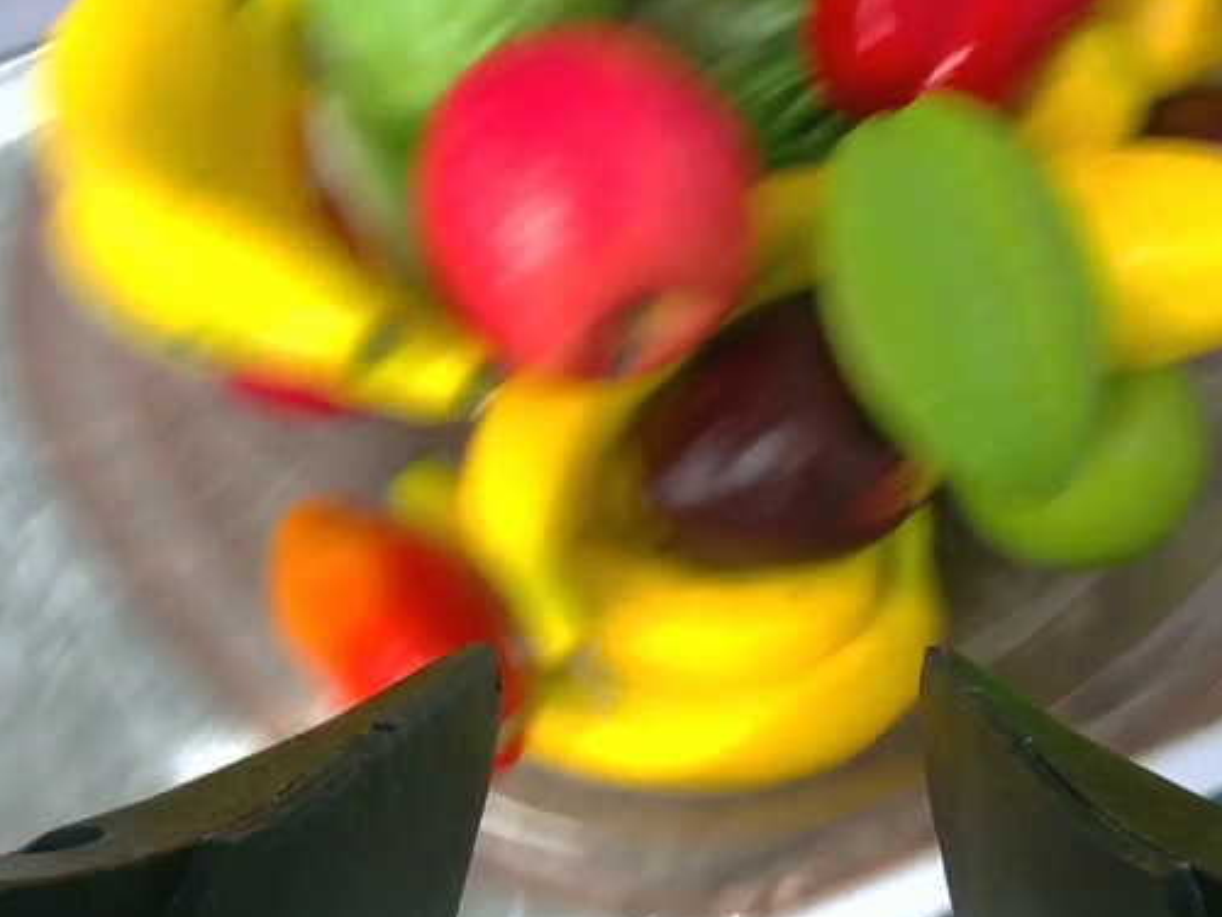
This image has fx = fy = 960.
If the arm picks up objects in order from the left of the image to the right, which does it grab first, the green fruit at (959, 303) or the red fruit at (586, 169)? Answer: The red fruit
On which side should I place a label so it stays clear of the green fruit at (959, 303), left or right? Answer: Left
